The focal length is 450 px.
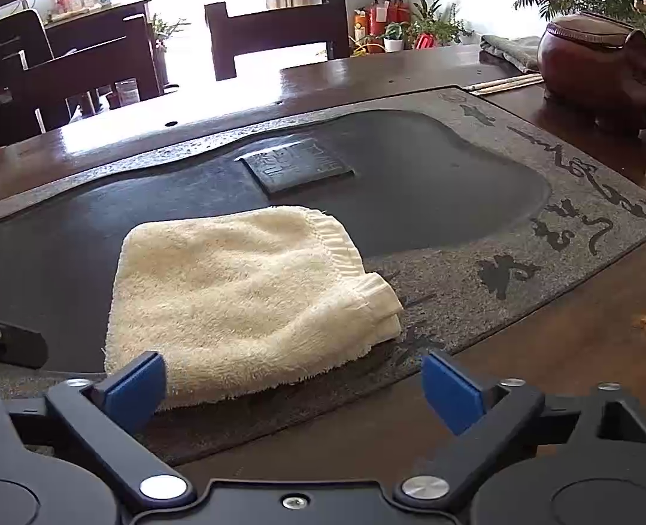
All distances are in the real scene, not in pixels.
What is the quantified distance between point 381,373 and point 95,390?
0.595 ft

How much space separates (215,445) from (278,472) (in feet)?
0.117

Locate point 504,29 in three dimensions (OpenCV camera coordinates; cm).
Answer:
(121.8, -151.5, 248.4)

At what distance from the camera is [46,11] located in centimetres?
202.3

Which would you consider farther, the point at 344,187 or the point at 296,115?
the point at 296,115

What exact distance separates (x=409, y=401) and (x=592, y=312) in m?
0.153

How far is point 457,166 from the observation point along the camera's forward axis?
436 mm

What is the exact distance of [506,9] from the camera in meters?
2.388

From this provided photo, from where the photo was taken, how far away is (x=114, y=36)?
6.506 ft

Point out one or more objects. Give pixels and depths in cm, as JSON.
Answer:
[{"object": "brown pig-shaped pot", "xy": [595, 72], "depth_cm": 47.5}, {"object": "dark stone tea tray", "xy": [445, 197], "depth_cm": 39.0}, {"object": "folded cream towel", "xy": [248, 287], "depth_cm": 26.5}, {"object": "chair", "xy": [278, 30], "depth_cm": 106.6}, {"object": "carved plaque", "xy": [296, 164], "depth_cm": 44.5}]

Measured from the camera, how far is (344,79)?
654 mm

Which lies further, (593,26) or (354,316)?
(593,26)

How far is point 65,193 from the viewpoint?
434 mm

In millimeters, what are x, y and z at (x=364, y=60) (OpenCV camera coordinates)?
(79, -360, 744)

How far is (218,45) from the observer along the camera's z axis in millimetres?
1029

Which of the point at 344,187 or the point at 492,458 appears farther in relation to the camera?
the point at 344,187

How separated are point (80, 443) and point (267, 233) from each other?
0.879 ft

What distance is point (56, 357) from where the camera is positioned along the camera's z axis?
0.258 meters
